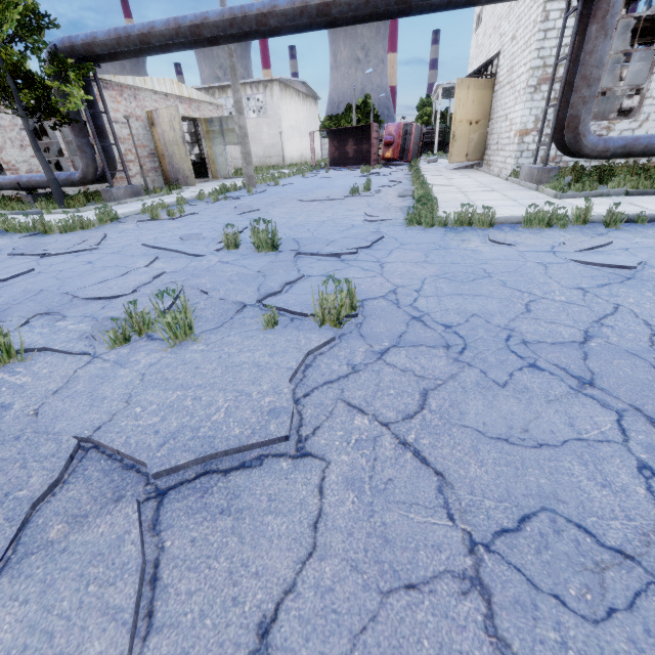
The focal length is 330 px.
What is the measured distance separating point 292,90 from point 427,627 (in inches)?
1757

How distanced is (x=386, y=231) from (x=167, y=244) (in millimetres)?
3990

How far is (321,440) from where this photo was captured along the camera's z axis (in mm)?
1779

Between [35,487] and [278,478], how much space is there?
1163 mm

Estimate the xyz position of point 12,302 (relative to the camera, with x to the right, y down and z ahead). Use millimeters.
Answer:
(-3585, -286, 3730)

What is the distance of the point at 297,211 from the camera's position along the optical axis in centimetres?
896

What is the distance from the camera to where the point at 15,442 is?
1778 mm

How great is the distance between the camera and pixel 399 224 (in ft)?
21.7

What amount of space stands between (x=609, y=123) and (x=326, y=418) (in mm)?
16983

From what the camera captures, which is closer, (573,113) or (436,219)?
(436,219)

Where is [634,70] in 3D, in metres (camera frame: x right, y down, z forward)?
(35.54, -29.84, 37.97)

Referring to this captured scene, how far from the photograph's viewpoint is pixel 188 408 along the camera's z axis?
1.96 meters

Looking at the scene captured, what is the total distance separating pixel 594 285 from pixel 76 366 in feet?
16.0

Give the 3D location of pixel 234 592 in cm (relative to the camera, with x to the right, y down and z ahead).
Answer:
(-33, 95, 118)

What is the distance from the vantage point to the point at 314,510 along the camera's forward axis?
1.44m

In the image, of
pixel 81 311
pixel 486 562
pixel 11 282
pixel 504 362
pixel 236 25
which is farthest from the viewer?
pixel 236 25

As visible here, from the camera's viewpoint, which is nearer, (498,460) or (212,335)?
(498,460)

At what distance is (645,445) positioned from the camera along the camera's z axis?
5.34 ft

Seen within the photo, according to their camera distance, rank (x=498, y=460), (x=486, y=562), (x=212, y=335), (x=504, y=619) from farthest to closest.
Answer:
1. (x=212, y=335)
2. (x=498, y=460)
3. (x=486, y=562)
4. (x=504, y=619)

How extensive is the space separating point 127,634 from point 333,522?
77 centimetres

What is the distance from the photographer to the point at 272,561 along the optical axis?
1.26m

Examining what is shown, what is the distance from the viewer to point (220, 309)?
3.34m

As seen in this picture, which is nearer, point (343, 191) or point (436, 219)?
point (436, 219)
